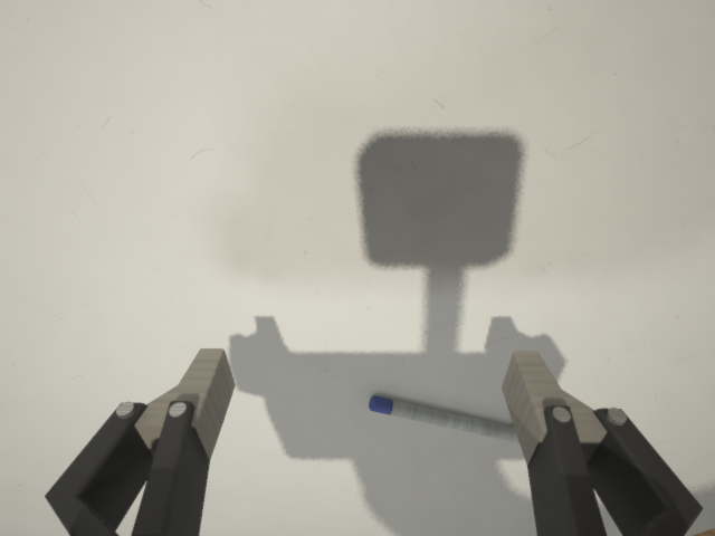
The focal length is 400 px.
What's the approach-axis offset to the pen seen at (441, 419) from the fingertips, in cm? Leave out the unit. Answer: 4.0
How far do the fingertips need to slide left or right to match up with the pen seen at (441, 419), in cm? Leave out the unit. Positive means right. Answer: 4.3
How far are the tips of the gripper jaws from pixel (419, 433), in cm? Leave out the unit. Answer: 13.2
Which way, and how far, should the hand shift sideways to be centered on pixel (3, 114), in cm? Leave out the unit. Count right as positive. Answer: -12.1
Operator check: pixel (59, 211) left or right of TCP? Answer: left
